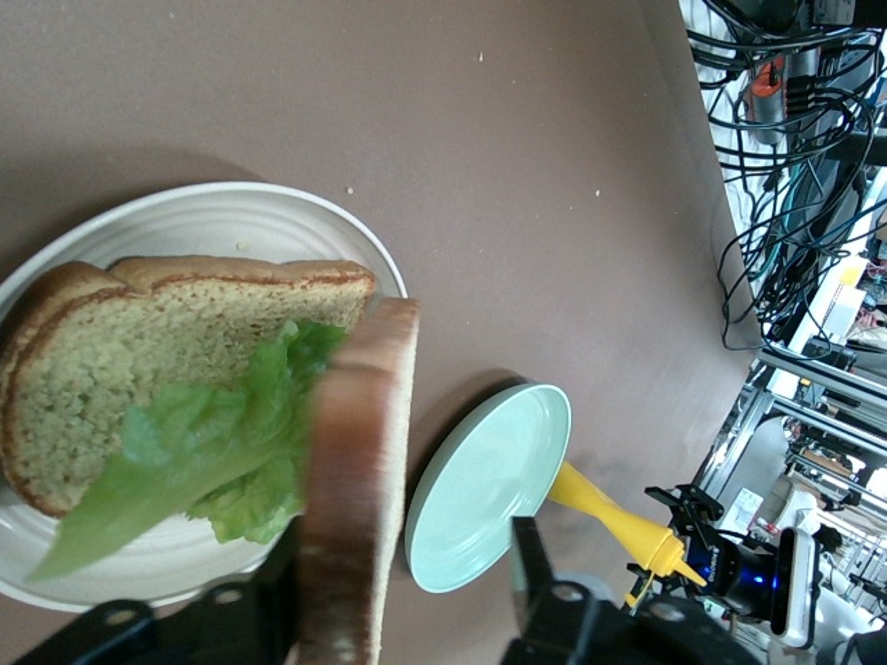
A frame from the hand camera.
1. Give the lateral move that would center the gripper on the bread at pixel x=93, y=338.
0.110 meters to the left, more or less.
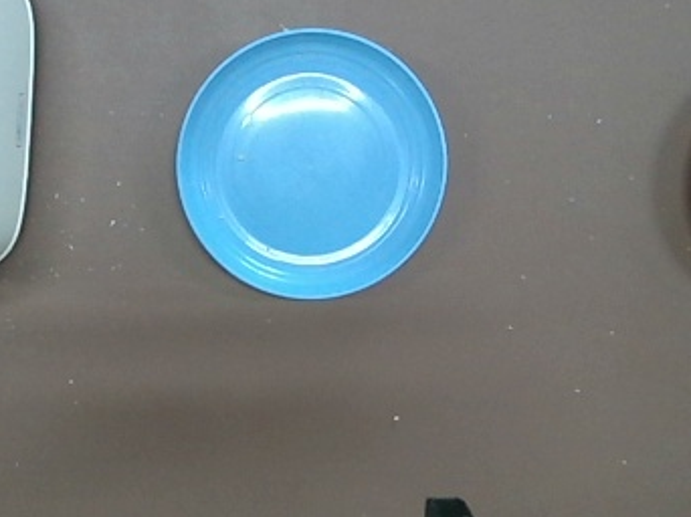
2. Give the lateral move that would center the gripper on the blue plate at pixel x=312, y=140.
0.059 meters to the right, more or less.
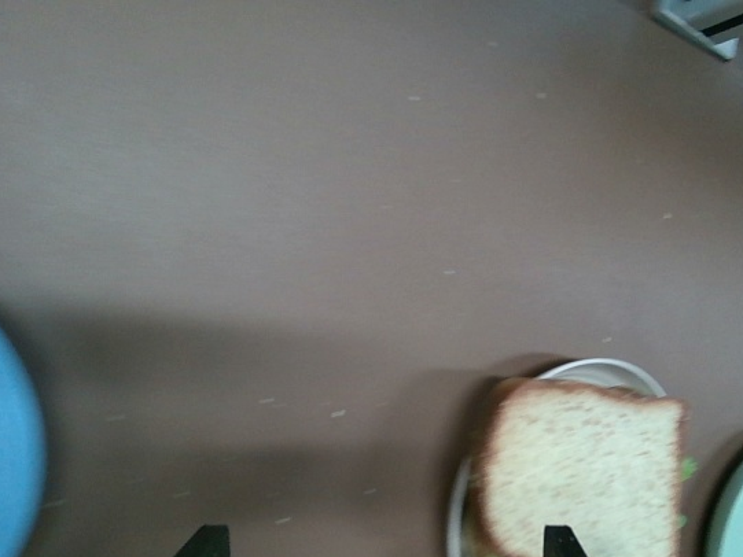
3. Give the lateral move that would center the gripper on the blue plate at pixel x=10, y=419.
0.150 meters to the left, more or less.
